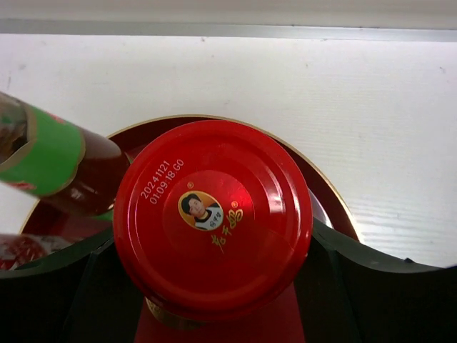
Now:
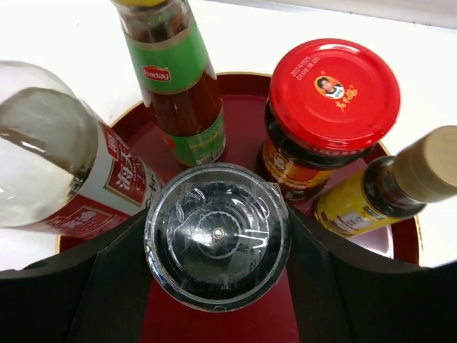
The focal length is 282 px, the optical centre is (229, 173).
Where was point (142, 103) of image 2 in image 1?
hidden
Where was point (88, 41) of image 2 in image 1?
[21, 95]
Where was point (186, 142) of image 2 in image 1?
[103, 217]
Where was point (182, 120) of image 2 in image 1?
[80, 208]
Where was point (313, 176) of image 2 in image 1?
hidden
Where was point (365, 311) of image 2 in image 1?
on the gripper
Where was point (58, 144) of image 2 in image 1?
out of view
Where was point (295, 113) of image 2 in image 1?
hidden
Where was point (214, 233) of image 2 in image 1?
out of view
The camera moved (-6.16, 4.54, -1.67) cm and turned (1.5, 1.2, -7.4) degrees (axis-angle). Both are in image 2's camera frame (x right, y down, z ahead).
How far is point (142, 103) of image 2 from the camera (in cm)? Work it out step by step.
In image 1: hidden, so can't triangulate
Estimated depth ≈ 26.9 cm
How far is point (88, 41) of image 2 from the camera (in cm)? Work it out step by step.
In image 1: (21, 95)
Lens distortion: small
Corrected for the turn = (21, 95) rotated by (-1.5, -1.2, 7.4) degrees = (25, 75)
Parallax in x = 25 - 88 = -63 px
Pixels from centre = 25 - 229 = -204 px
Depth = (focal length * move right - pixels from centre * move ahead) / parallax = (282 * (-6.16) - (-204) * (-1.67)) / (-63) = (-1737.12 - 340.68) / (-63) = -2077.8 / (-63) = 33.0 cm
